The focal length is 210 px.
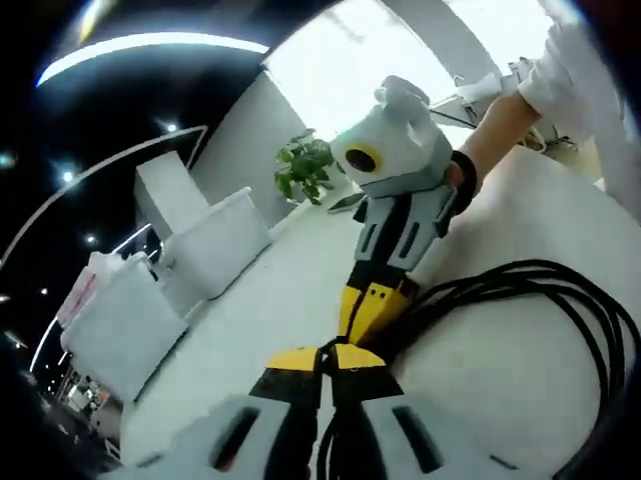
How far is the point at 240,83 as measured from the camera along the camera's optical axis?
2222 millimetres

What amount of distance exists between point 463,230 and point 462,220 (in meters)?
0.020

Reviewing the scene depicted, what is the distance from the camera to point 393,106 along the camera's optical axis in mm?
107

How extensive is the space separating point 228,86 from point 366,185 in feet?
10.780

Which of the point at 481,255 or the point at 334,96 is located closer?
the point at 481,255

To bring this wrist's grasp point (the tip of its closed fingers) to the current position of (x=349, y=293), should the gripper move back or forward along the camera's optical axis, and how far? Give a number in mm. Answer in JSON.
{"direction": "forward", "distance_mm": 31}

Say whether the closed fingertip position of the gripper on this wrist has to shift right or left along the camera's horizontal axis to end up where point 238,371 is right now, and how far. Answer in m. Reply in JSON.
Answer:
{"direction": "left", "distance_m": 0.101}

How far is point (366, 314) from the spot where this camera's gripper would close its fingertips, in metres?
0.028

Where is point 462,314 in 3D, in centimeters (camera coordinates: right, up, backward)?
(8.5, -4.5, -11.0)

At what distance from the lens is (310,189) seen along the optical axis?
0.920 metres

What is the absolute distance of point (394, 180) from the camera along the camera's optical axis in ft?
0.448

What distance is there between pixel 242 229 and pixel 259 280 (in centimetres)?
31.0

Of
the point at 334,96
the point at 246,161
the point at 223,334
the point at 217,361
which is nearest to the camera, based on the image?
the point at 217,361

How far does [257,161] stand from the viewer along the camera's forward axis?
2.910 m

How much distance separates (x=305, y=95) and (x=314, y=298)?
2.742 meters

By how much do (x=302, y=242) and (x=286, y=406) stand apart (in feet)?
1.533

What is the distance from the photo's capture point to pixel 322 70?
1921mm

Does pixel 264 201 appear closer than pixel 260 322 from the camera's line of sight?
No

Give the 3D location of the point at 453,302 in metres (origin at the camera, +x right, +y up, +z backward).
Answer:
(0.086, -0.040, -0.124)

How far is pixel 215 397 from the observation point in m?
0.171

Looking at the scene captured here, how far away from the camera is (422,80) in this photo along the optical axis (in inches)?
63.70

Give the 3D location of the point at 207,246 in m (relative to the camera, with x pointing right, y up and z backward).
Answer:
(-0.369, -0.007, -0.577)

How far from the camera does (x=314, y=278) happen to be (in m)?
0.297

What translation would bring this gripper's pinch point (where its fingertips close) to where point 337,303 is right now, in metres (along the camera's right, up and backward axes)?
(0.012, -0.011, -0.087)

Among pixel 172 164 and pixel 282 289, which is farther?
pixel 172 164

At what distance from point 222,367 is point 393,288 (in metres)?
0.249

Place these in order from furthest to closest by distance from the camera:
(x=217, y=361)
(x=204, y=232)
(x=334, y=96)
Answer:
(x=334, y=96), (x=204, y=232), (x=217, y=361)
